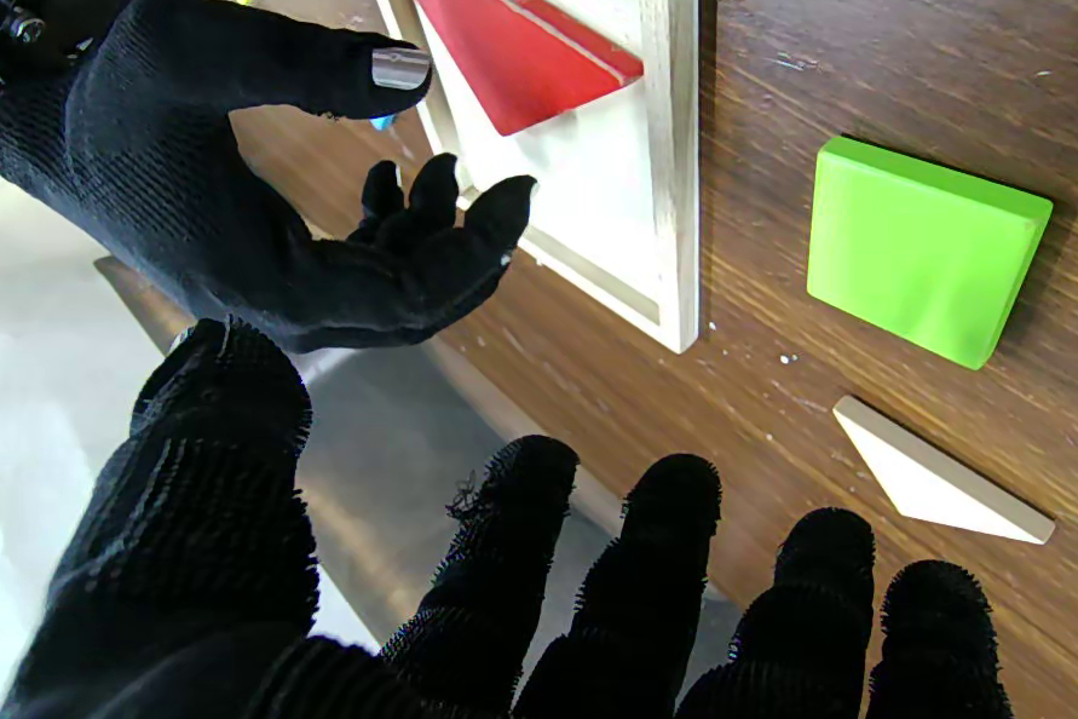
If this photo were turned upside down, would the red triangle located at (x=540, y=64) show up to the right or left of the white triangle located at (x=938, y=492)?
Right.
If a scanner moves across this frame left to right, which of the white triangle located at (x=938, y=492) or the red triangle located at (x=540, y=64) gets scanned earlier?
The red triangle.
